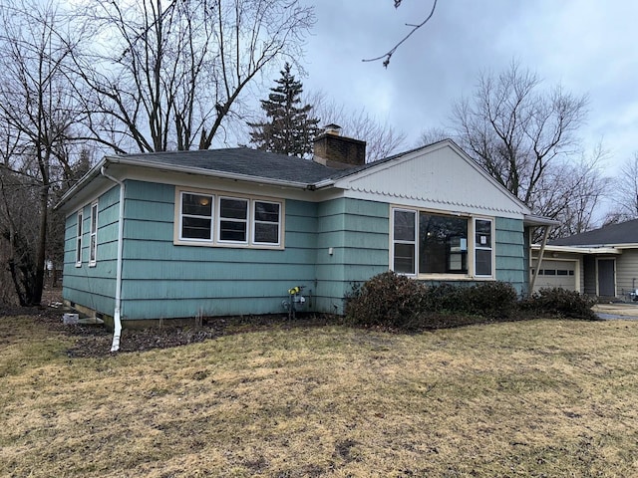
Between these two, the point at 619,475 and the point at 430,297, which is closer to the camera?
the point at 619,475

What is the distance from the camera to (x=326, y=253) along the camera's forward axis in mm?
9086

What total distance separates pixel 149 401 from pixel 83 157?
1778 cm

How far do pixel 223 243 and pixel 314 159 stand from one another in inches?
205

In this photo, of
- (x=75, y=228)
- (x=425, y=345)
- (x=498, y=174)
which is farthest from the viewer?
(x=498, y=174)

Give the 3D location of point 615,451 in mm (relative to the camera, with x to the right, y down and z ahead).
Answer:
(2177, 1562, 3250)

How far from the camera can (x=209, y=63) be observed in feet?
59.8

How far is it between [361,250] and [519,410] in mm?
5089

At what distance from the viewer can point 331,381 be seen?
459 centimetres

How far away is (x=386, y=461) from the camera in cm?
296

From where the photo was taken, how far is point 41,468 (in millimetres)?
2807

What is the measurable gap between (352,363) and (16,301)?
11.6 metres

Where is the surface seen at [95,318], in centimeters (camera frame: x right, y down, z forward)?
(-454, 161, 898)

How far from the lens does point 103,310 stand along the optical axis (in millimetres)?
8383

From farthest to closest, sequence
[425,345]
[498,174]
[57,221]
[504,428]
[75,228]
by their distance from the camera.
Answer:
[498,174], [57,221], [75,228], [425,345], [504,428]

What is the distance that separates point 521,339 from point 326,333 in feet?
10.5

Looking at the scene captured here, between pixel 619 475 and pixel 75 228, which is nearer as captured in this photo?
pixel 619 475

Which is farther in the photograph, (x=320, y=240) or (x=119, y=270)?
(x=320, y=240)

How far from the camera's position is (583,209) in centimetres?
3359

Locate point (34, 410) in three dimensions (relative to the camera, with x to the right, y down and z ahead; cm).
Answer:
(-247, 149, 384)

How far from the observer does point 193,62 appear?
17938 mm

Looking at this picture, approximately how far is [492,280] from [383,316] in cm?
431

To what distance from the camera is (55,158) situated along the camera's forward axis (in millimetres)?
18172
